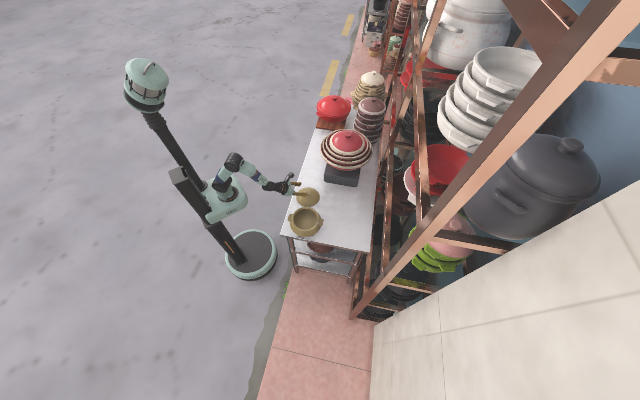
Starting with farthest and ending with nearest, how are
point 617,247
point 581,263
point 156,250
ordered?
point 156,250 → point 581,263 → point 617,247

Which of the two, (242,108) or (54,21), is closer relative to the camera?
(242,108)

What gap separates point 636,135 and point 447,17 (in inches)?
28.10

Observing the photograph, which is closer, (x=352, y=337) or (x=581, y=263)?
(x=581, y=263)

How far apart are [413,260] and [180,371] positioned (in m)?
1.86

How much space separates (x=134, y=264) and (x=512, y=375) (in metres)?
2.63

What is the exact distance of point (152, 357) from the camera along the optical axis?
1.73 meters

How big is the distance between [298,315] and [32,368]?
191.9 centimetres

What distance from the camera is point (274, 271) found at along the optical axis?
2093mm

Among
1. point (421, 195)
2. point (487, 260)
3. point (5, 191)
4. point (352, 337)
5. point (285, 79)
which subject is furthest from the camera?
point (285, 79)

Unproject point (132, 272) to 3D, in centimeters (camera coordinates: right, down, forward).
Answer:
(-165.2, 63.9, 207.0)

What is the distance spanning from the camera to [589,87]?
1.946ft

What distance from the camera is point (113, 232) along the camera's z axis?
2281mm

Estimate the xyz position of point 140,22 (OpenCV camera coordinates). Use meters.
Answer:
(-3.833, -3.790, 5.016)

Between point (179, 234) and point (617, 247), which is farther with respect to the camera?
point (179, 234)

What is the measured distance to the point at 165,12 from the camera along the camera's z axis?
210.24 inches

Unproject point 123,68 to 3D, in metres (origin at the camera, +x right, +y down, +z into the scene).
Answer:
(-3.319, -2.221, 3.968)

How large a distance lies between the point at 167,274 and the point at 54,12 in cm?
739.3

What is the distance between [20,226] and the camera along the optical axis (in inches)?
90.64

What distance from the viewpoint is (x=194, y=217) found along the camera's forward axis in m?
2.39

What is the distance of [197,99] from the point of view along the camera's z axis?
350.9cm

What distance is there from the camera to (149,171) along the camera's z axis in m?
2.72

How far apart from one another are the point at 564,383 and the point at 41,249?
3.48m
